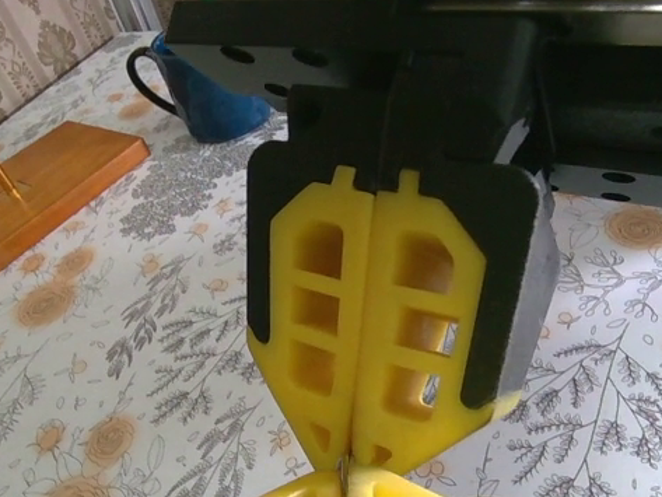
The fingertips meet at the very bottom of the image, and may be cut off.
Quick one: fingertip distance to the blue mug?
17.4 inches
